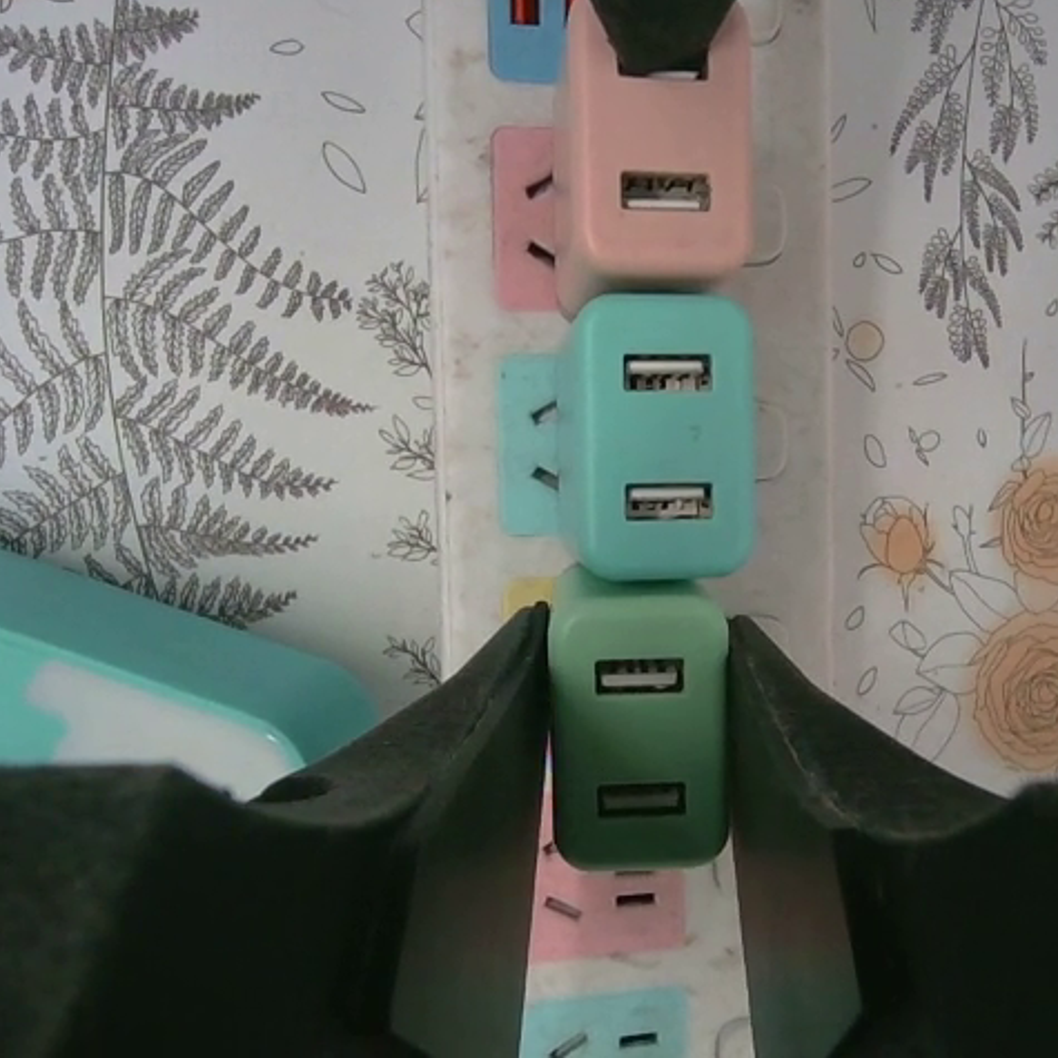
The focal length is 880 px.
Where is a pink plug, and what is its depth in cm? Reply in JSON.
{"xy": [649, 150], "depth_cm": 11.9}
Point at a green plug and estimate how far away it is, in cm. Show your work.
Pixel: (633, 647)
Endpoints: (638, 584), (638, 867)
Size in pixels = 867 - 584 = 283 px
Actual size ≈ 4.0 cm
Distance = focal length * actual size / size in pixels = 880 * 4.0 / 283 = 12.4 cm
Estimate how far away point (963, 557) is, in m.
0.212
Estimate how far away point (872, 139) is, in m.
0.202
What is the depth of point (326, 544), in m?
0.189
